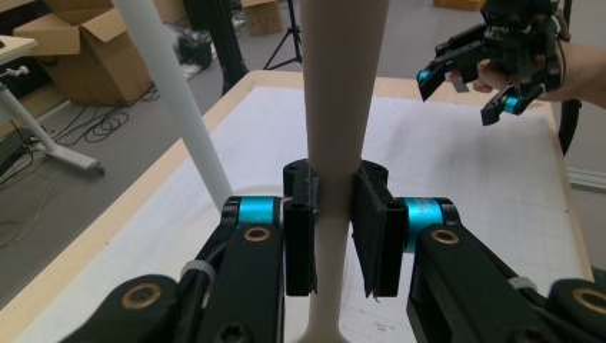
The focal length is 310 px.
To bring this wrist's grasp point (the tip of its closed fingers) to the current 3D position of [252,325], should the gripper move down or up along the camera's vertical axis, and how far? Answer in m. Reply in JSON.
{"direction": "down", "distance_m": 0.016}

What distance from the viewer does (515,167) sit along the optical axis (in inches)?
15.50

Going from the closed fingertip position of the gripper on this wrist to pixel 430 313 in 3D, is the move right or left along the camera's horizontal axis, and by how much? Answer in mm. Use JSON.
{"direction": "right", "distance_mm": 20}

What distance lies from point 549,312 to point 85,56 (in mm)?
2269

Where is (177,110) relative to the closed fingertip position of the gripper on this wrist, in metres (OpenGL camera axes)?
(-0.092, 0.048, -0.091)

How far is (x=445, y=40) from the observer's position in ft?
6.93

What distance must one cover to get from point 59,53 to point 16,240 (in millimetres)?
1051

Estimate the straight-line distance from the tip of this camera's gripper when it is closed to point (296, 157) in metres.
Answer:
0.35

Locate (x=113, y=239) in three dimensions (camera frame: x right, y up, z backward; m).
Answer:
(-0.243, -0.087, -0.395)

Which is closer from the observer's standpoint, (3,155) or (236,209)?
(236,209)

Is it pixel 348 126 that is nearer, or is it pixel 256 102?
pixel 348 126

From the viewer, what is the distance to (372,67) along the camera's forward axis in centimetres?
7.4

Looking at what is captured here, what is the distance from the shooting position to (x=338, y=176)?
3.64 inches

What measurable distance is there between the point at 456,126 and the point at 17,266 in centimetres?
157.3

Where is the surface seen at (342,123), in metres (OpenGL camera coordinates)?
(0.010, 0.013, -0.082)

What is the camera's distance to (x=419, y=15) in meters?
2.51

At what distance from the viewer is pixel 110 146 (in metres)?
1.70

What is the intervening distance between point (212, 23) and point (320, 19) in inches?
54.26

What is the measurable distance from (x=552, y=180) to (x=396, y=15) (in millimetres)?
2611

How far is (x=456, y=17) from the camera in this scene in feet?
7.78

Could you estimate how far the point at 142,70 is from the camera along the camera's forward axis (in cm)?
206.1

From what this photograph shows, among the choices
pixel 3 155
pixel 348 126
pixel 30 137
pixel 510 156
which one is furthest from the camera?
pixel 30 137

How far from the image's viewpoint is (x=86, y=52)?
175.3 centimetres

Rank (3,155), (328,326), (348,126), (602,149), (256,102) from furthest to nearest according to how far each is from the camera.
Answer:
(3,155)
(602,149)
(256,102)
(328,326)
(348,126)

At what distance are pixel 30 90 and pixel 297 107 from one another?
7.575ft

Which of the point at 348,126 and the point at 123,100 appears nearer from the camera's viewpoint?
the point at 348,126

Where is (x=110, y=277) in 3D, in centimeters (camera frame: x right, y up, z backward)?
(-22.2, -12.3, -35.5)
